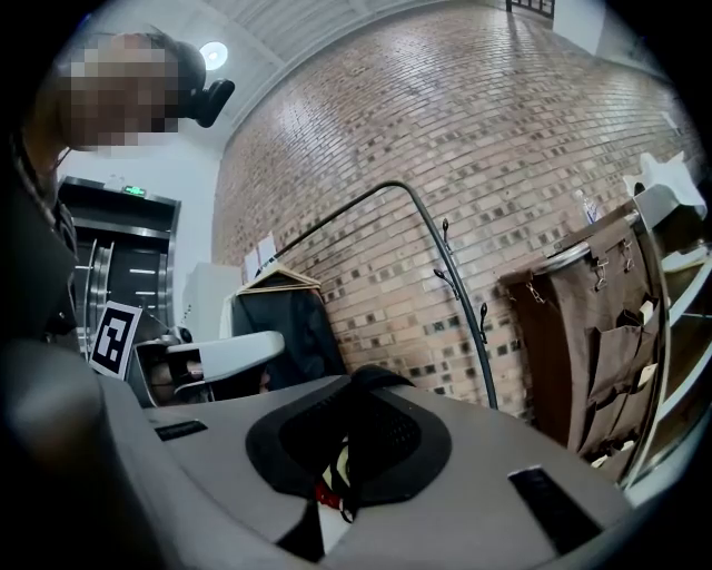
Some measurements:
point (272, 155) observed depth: 1389 mm
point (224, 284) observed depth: 1262 mm
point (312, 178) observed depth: 1071 mm
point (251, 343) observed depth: 129 mm
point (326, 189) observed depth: 1001 mm
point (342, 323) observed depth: 906 mm
